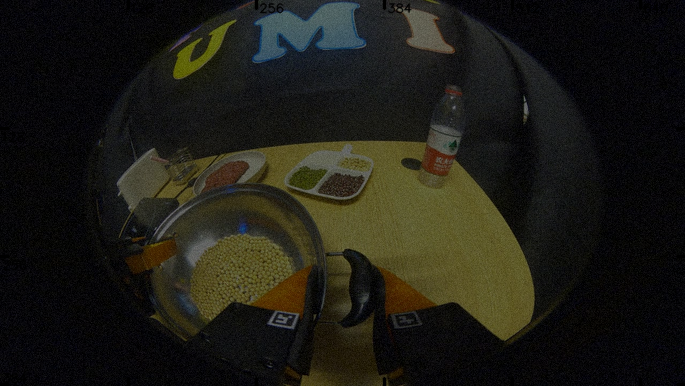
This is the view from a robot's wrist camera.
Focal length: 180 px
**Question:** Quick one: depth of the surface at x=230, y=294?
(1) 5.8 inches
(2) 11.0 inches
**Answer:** 1

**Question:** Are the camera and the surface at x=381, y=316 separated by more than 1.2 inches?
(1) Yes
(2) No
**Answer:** 1

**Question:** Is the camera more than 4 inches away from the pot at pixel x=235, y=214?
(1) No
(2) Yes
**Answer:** 2

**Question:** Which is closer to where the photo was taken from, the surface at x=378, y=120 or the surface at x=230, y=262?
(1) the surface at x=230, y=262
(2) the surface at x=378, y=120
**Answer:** 1

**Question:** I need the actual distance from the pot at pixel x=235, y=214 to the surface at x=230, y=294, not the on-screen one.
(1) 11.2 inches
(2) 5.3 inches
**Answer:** 2

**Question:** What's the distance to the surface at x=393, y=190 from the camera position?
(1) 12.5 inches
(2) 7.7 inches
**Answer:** 1

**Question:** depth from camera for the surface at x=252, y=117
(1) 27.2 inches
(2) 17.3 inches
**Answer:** 2

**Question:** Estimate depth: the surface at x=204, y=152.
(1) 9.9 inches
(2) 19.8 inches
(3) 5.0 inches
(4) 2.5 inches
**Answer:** 2

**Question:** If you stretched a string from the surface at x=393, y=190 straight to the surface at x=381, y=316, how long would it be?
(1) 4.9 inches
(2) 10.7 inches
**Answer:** 2

